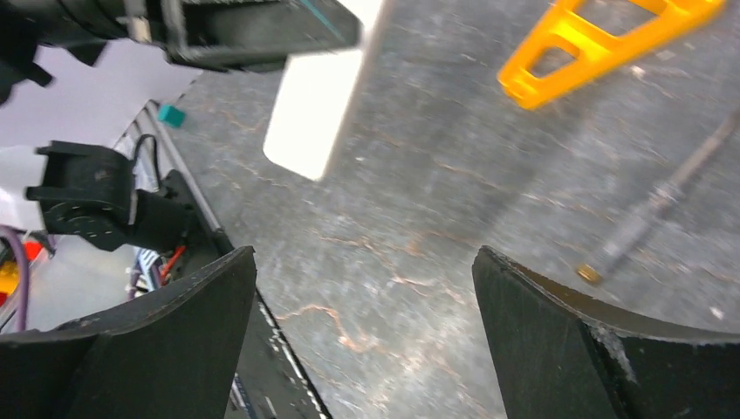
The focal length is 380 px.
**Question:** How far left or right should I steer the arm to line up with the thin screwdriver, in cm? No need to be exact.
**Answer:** 17 cm right

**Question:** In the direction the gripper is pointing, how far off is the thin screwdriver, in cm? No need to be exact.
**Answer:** 6 cm

